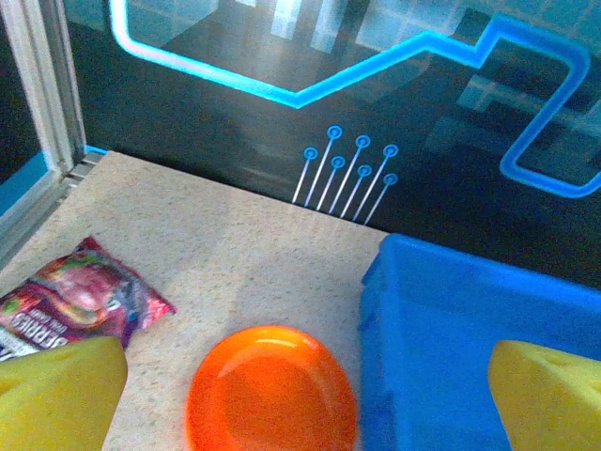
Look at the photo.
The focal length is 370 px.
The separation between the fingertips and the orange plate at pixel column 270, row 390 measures 275 millimetres.
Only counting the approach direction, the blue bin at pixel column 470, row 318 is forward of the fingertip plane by 291 millimetres.
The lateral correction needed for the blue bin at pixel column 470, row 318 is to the right.
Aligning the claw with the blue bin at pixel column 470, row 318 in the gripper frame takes 207 millimetres to the right and 241 millimetres down.
